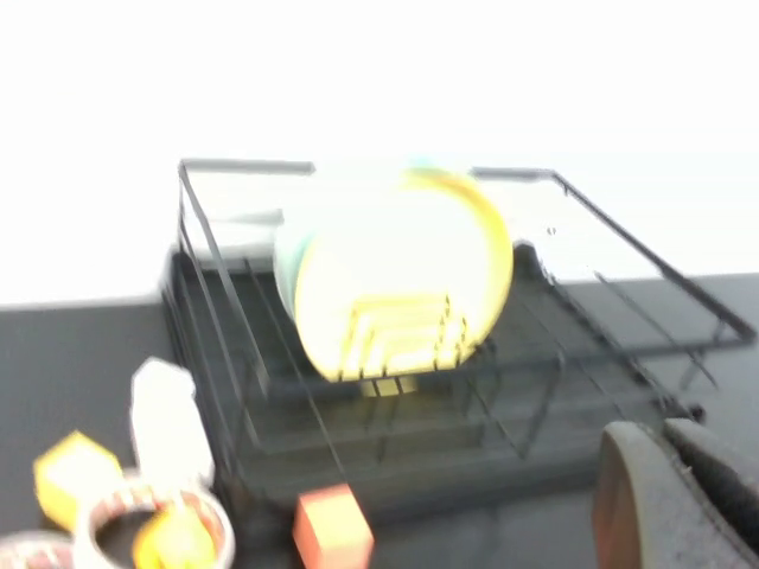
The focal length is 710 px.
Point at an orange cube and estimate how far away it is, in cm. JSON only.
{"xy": [333, 536], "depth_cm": 47.3}
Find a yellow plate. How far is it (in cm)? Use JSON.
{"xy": [401, 287], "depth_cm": 62.6}
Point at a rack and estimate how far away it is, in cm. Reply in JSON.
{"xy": [504, 426], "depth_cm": 63.1}
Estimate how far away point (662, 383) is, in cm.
75.2
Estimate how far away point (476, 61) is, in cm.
71.3
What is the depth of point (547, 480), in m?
0.598
